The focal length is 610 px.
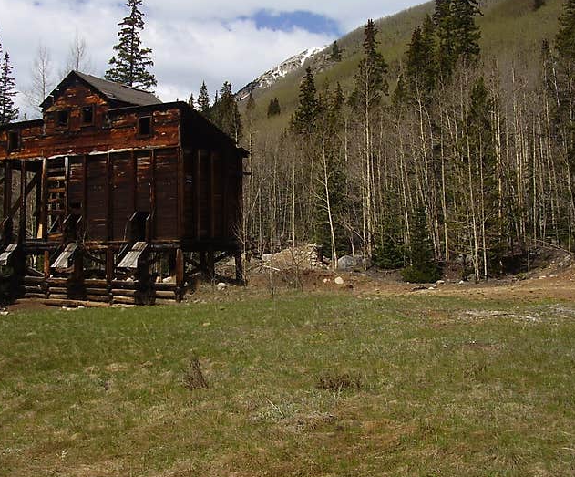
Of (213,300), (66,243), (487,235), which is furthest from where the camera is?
(487,235)

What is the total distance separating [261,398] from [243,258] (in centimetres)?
3801

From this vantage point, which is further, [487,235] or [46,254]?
[487,235]

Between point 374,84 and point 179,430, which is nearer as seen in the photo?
point 179,430

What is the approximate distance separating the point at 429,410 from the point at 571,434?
211 cm

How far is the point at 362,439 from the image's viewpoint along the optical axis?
897 centimetres

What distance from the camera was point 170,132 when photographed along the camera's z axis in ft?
89.4

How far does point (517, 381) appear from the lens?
11.2 metres

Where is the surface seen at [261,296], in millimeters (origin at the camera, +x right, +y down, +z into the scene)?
(-1075, 2359, 24767)

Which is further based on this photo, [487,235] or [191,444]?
[487,235]

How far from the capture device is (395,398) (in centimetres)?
1063

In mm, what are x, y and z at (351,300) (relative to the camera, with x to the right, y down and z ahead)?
(2285, 2223, 22051)

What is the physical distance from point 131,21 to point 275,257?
82.0ft

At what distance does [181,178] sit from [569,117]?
3177 centimetres

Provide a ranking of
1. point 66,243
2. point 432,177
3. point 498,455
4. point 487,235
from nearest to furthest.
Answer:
point 498,455, point 66,243, point 487,235, point 432,177

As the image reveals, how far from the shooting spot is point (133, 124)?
1115 inches

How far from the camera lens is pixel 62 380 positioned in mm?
12212

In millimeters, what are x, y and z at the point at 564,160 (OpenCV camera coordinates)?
(18808, -5331, 41999)

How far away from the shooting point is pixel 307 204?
61324 mm

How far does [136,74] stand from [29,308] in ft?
107

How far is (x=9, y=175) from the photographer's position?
31808mm

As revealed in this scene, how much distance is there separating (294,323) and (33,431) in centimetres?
894

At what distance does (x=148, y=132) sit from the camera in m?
28.1
